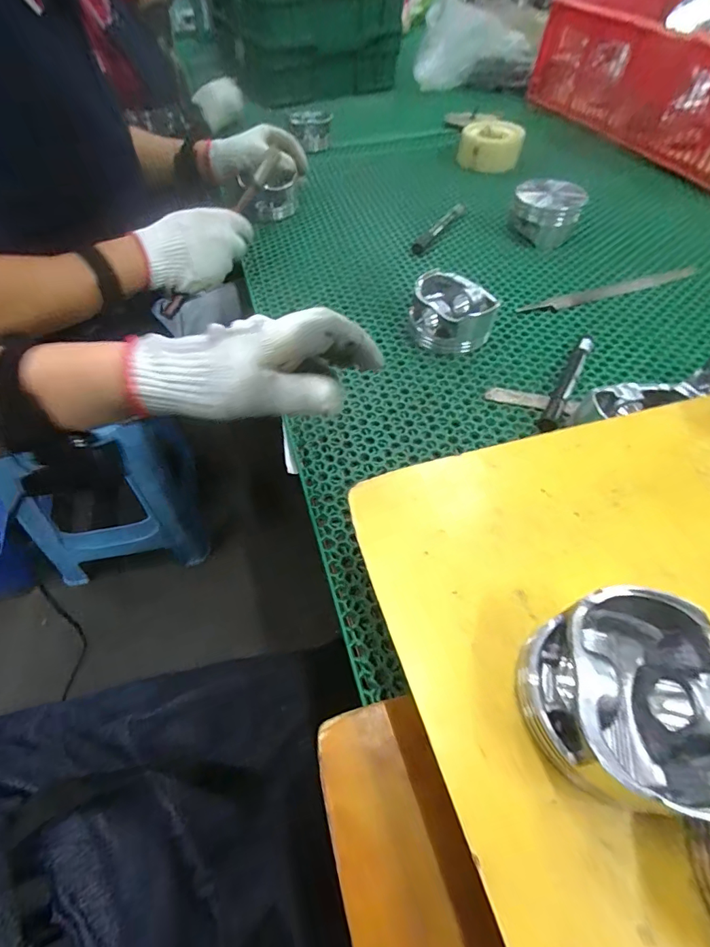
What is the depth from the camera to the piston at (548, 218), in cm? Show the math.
Edge pixels: (511, 204), (586, 204)
Real span across the view ~ 10.1 cm
Apparent span = 586 - 511 = 75 px
Focal length ~ 440 px
Distance = focal length * real span / apparent span = 440 * 10.1 / 75 = 59.3 cm
